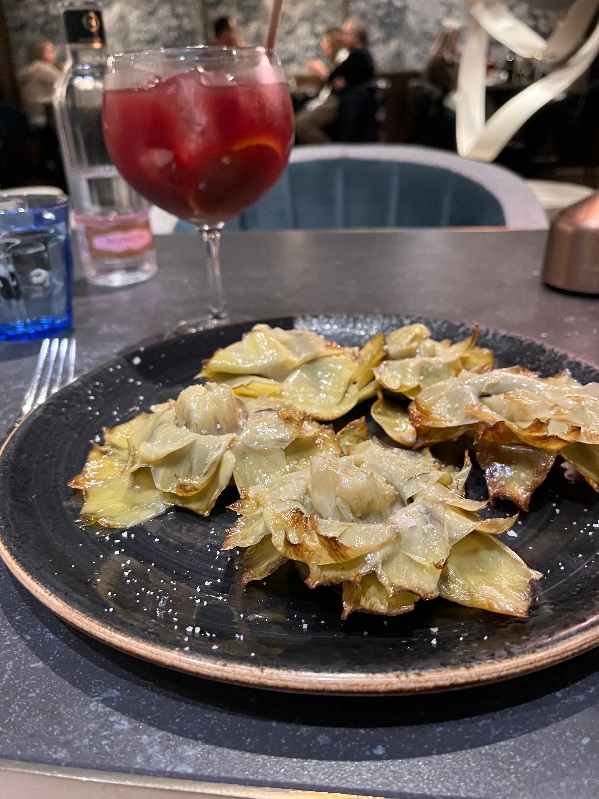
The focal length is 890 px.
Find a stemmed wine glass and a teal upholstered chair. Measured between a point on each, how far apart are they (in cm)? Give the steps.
Stemmed wine glass: pixel (200, 137), depth: about 54.8 cm
Teal upholstered chair: pixel (390, 192), depth: about 113.3 cm
Difference across the image: about 20.2 cm
Depth difference = 113.3 - 54.8 = 58.5 cm
Total distance = sqrt(difference across the image^2 + depth difference^2) = sqrt(20.2^2 + 58.5^2) = 61.9 cm
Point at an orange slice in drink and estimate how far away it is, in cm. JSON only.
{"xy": [258, 144], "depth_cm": 56.2}
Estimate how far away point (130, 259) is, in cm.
71.7
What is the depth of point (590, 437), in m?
0.442
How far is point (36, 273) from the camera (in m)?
0.610
